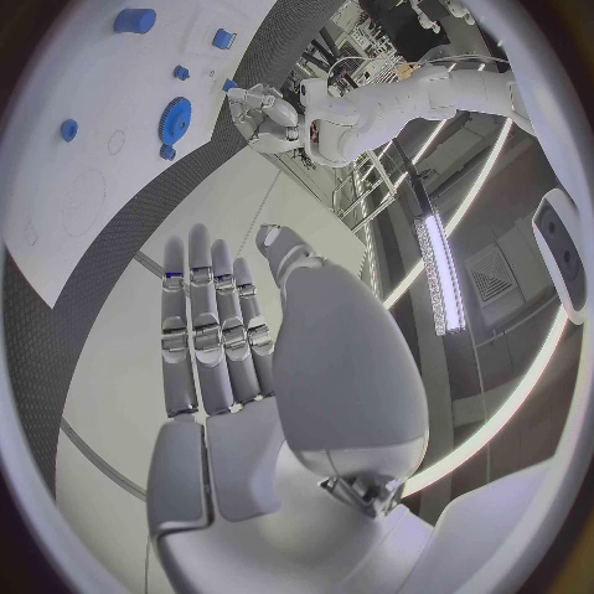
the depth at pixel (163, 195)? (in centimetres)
around 25 centimetres

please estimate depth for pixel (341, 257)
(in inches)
around 49 inches

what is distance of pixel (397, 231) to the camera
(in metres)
around 2.30 metres

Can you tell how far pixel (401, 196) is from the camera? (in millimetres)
around 2319 millimetres

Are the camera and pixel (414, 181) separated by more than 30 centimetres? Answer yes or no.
yes

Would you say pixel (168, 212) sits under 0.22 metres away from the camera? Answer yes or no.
no

